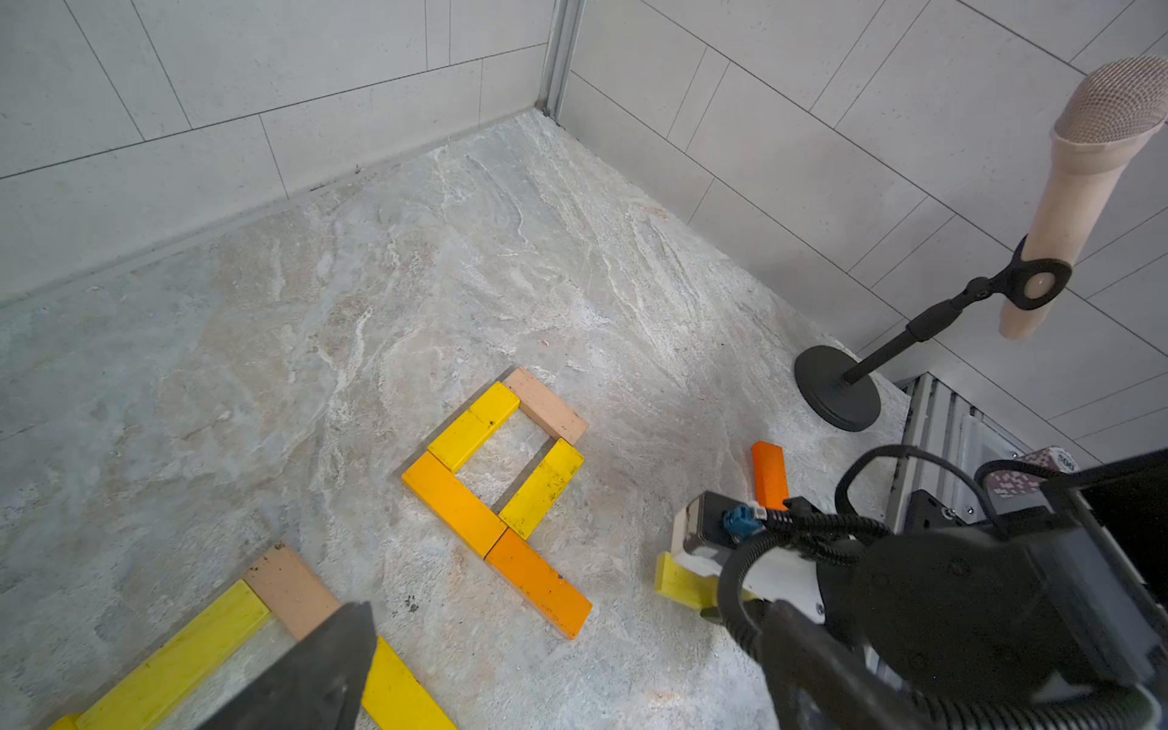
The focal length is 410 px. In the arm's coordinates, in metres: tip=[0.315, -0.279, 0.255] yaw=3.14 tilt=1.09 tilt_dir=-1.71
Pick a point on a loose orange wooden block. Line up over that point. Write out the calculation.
Loose orange wooden block: pixel (770, 473)
Where the gripper would land: (481, 658)
Gap right in the image ≈ 0.278 m
Gap up in the image ≈ 0.151 m
Image right, in the arm's axes = (cos(yaw), sin(yaw)) = (cos(3.14), sin(3.14)) = (-1.000, 0.002)
Image up, in the arm's axes = (-sin(yaw), cos(yaw)) = (-0.002, -1.000)
Move = gap right * image right + gap up * image up = 0.278 * (-1.000, 0.002) + 0.151 * (-0.002, -1.000) = (-0.278, -0.150) m
New position = tip + move = (0.315, -0.279) + (-0.278, -0.150) = (0.037, -0.429) m
Distance to move = sqrt((-0.278)^2 + (-0.150)^2) = 0.316 m
Lined up before moving (within 0.02 m)? 0.316 >= 0.02, so no
